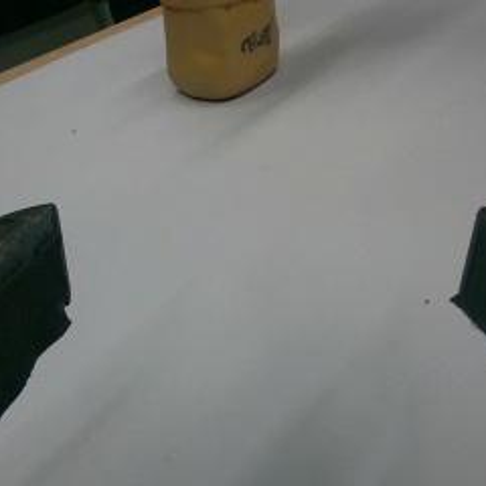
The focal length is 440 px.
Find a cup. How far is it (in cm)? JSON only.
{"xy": [221, 47], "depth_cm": 28.2}
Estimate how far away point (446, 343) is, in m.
0.152
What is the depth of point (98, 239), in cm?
21.8
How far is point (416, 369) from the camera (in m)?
0.146
